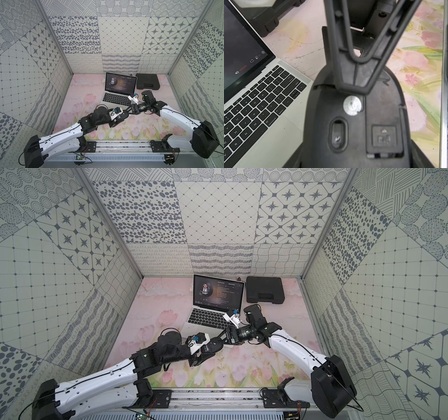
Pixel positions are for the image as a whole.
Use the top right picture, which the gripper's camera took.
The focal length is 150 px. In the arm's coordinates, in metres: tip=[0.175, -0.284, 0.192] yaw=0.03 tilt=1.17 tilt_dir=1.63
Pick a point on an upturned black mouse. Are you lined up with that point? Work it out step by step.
Upturned black mouse: pixel (353, 130)
Where the gripper would land if lowered straight down: (356, 148)
Gap right in the picture ≈ 0.001 m
Gap up in the picture ≈ 0.001 m
Picture right, in the arm's axes = (cos(yaw), sin(yaw)) = (cos(0.03), sin(0.03)) = (1.000, 0.030)
Picture up, in the arm's axes = (-sin(yaw), cos(yaw)) = (-0.030, 1.000)
Move = gap right × picture right + gap up × picture up = 0.001 × (1.000, 0.030) + 0.001 × (-0.030, 1.000) = (0.001, 0.001) m
New position = tip + move = (0.175, -0.284) + (0.001, 0.001) = (0.176, -0.283) m
Length of the move = √(0.001² + 0.001²) = 0.001 m
Lined up (within 0.02 m)? 0.001 < 0.02, so yes
